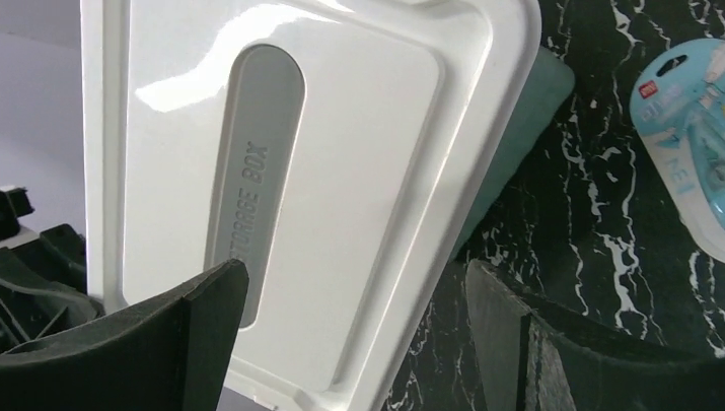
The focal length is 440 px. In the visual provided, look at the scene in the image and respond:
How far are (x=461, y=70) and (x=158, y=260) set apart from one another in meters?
0.207

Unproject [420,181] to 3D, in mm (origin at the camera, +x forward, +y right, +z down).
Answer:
(206, 27, -11)

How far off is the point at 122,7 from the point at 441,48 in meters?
0.158

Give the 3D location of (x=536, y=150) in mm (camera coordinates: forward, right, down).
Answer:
(423, 170, -53)

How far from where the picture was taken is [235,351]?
0.278 m

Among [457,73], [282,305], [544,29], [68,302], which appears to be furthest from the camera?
[544,29]

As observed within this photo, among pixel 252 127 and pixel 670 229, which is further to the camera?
pixel 670 229

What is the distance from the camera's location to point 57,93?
0.816 m

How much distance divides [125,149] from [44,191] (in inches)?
26.90

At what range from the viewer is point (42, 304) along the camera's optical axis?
12.67 inches

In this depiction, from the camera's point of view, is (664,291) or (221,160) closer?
(221,160)

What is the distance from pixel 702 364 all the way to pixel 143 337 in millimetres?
87

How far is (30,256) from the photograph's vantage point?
0.350m

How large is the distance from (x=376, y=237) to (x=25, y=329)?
0.282m

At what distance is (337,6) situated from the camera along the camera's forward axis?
0.615ft

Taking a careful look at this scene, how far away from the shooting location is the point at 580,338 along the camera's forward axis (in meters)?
0.075

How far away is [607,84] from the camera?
36.8 cm

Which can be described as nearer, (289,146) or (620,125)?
(289,146)

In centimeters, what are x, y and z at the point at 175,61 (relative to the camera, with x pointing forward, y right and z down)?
(21.8, -9.1, -7.0)

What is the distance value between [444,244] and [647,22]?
0.922 feet

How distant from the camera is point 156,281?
0.277 metres

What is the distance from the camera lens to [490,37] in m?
0.174

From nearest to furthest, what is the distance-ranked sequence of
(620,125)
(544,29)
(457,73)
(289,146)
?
(457,73) < (289,146) < (620,125) < (544,29)
